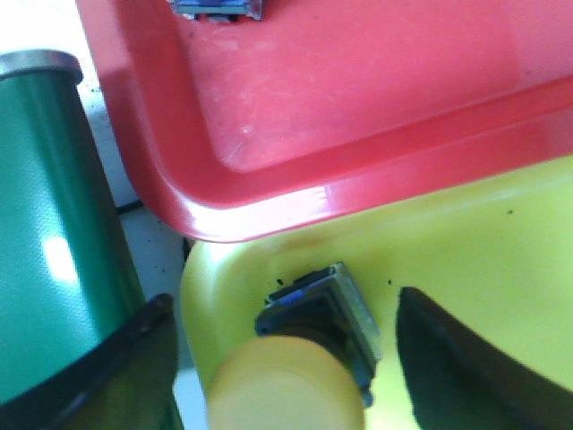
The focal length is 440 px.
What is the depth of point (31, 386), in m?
0.121
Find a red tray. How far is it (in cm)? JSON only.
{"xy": [331, 107], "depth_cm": 17.2}
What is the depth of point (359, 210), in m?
0.142
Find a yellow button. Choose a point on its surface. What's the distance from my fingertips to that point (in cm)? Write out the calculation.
Where the fingertips would meet: pixel (295, 325), depth ≈ 11.7 cm
Yellow button: pixel (281, 382), depth ≈ 9.9 cm
Forward = object depth − fingertip depth = 9.9 − 11.7 = -1.8 cm
Right of the fingertips ≈ -0.3 cm
Down from the fingertips ≈ 0.8 cm
Total distance = √(forward² + right² + down²) = √((-1.8)² + (-0.3)² + 0.8²) = 2.0 cm
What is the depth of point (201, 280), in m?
0.155
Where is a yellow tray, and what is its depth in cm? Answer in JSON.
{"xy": [484, 245], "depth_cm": 16.7}
